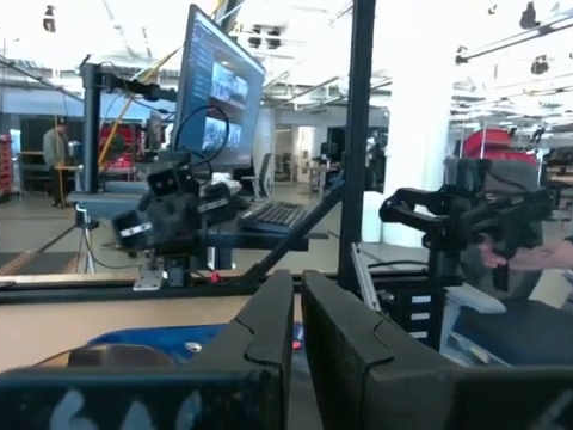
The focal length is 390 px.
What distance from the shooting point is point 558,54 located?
4.73m

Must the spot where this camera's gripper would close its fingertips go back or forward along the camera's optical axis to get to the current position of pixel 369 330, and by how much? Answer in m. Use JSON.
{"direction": "back", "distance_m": 0.040}

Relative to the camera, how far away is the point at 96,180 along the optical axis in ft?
3.84

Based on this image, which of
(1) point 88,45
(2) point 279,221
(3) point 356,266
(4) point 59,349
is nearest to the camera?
(4) point 59,349

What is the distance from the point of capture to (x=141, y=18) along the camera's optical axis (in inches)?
161.30

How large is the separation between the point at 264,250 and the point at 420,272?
42.4 cm

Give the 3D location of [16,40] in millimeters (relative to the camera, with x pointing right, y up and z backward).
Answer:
(-3033, 1964, -4124)

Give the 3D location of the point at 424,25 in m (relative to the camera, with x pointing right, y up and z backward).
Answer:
(1.194, 1.646, -3.434)

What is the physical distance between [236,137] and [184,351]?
99.5 cm

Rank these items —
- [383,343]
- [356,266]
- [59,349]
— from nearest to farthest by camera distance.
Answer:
[383,343] → [59,349] → [356,266]

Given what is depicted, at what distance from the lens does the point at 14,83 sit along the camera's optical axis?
4.51 m

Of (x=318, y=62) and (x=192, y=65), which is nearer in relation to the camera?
(x=192, y=65)

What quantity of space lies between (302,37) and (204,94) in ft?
12.25

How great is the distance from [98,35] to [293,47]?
7.268 feet

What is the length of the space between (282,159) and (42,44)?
3047 millimetres

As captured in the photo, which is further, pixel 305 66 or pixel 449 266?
pixel 305 66

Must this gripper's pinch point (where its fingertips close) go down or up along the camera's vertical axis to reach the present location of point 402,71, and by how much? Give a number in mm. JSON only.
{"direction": "up", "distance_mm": 1324}

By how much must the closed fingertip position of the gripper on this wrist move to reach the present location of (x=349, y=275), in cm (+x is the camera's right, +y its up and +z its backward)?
(13.3, -11.2, -74.8)

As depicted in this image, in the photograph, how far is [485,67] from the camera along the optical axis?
4.87 meters

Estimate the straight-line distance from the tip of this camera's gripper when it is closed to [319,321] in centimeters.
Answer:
2.8

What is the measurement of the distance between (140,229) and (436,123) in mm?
3446

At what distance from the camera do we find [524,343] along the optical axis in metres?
1.31

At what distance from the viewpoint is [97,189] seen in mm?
1182

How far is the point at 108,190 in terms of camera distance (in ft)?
3.97

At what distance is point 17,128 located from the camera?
15.128 ft

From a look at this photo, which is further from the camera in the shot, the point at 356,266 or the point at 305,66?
the point at 305,66

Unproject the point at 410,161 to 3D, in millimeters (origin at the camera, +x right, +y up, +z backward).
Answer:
(1152, 498, -3705)
